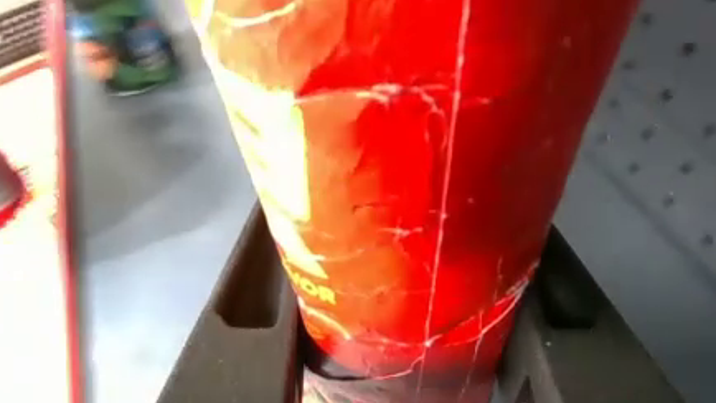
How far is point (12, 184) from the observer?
0.27 metres

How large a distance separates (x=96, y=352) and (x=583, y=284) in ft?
0.84

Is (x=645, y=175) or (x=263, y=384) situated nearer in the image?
(x=263, y=384)

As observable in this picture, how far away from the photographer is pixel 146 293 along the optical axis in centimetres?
29.5

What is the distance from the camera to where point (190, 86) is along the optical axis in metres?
0.40

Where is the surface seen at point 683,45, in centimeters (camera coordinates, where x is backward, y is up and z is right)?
(-22.4, 6.5, 13.6)

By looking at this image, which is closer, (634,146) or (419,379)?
(419,379)

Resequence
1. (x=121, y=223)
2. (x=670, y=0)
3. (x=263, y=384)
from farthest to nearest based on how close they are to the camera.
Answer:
(x=121, y=223) → (x=670, y=0) → (x=263, y=384)

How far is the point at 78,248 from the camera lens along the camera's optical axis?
1.031ft

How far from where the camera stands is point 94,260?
308 mm

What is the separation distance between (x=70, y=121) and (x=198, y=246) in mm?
158

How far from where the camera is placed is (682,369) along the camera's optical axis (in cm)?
24.9

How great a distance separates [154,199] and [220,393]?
28.4 centimetres

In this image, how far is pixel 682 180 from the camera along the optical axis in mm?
254

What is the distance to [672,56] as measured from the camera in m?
0.23

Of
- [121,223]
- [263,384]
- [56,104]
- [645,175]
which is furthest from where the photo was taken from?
[56,104]

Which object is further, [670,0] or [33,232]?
[33,232]

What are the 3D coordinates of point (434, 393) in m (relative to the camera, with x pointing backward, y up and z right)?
(-0.092, -0.032, 0.013)

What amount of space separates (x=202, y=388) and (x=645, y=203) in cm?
27.1

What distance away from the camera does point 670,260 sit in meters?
0.27

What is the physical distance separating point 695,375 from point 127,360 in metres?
0.27

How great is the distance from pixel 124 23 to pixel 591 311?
35.3 centimetres

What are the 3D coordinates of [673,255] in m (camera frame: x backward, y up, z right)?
(-0.273, -0.027, 0.158)
